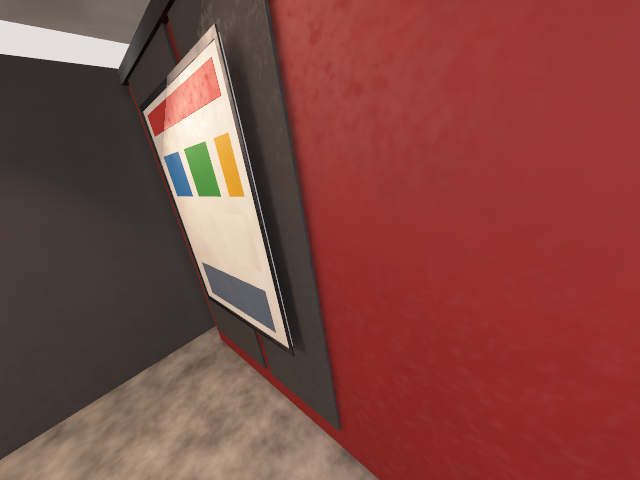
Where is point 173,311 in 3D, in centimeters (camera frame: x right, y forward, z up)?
(-187.1, 293.7, -91.3)

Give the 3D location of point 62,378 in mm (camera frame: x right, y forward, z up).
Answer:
(-2538, 2267, -1365)

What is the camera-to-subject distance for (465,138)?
0.610 m

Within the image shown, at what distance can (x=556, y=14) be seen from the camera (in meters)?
0.449

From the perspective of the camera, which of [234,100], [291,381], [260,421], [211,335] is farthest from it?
[211,335]

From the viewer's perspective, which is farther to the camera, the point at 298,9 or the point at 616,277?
the point at 298,9

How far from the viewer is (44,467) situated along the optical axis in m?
1.933

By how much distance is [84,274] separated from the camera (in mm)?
2290

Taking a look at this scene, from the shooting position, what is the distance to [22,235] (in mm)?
1976

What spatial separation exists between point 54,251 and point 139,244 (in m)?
0.629

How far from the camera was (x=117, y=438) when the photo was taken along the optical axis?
207.1cm

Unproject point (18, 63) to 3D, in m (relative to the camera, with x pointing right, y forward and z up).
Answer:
(-2.431, 1.854, 1.423)

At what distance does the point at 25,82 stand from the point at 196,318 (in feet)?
9.152

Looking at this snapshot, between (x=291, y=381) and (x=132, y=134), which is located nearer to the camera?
(x=291, y=381)

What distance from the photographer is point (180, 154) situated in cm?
159.1

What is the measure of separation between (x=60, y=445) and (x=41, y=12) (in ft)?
11.961

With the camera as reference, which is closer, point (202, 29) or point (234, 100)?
point (234, 100)

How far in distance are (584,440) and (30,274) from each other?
361.5 centimetres

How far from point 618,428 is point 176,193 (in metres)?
2.544

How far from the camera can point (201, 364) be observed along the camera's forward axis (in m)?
2.738

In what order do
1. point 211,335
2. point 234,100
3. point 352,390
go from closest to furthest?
point 234,100 < point 352,390 < point 211,335

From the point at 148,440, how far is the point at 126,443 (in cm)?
19.7

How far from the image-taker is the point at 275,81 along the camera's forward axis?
3.041 feet
